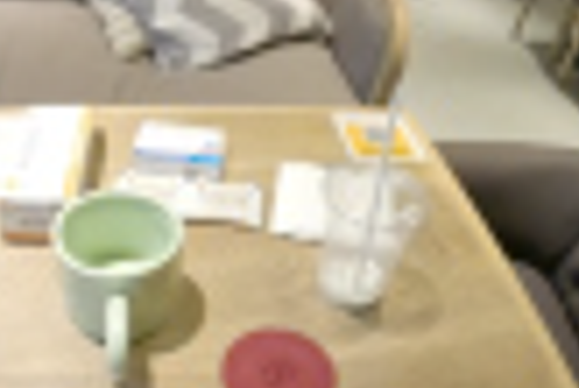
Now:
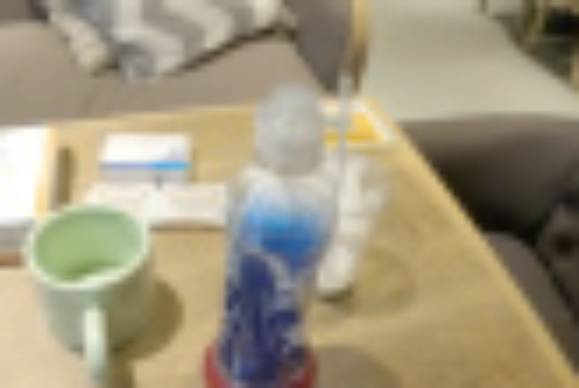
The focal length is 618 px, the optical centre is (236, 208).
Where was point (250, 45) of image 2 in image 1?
[287, 47]
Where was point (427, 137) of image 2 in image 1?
[458, 159]
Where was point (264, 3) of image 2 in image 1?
[305, 6]
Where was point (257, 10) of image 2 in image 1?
[298, 12]
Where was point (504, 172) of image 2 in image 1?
[530, 201]
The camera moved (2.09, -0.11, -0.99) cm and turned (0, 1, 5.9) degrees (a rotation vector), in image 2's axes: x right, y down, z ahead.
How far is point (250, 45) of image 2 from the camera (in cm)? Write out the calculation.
Match in image 1: (287, 47)
Lens distortion: small
Corrected for the turn = (287, 47) rotated by (0, -1, -5.9) degrees = (259, 43)
Disparity in x = 259 - 250 = 9 px, too small to triangulate
Depth by eye ≈ 139.1 cm
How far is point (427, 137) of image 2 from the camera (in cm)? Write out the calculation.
Match in image 1: (458, 159)
Lens distortion: too large to triangulate
Depth by eye ≈ 97.8 cm
